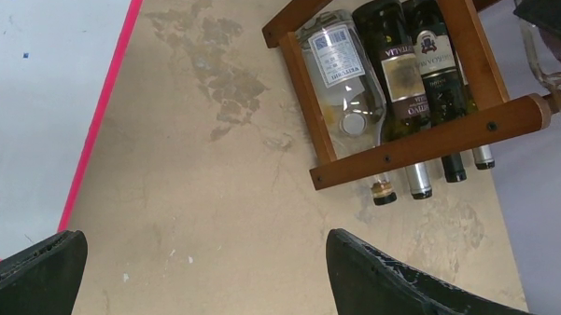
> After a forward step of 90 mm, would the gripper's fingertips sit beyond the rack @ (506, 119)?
No.
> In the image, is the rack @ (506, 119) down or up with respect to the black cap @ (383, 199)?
Up.
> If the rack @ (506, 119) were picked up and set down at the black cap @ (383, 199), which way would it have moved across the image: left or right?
Left.
